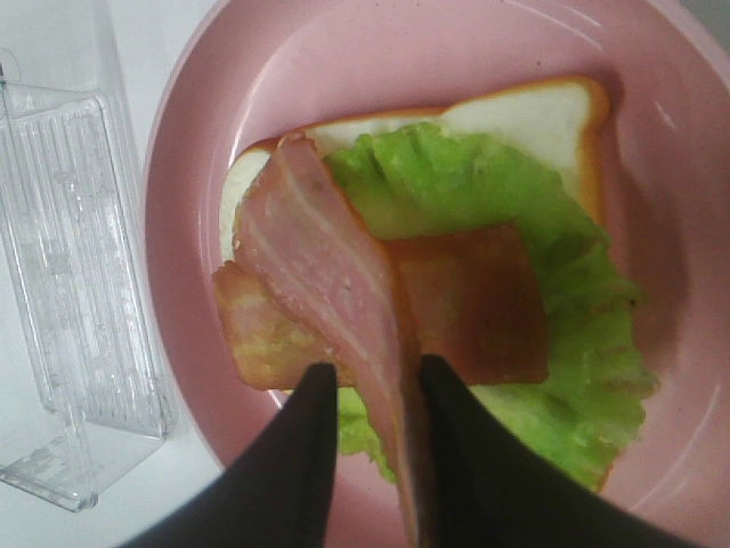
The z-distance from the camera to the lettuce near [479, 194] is 0.145 meters.
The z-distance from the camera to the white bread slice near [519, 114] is 0.142 meters.
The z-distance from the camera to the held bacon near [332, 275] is 0.127 meters.
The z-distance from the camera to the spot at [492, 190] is 0.143 meters.
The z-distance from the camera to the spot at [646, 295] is 0.149 meters.
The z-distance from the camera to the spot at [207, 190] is 0.220 meters.
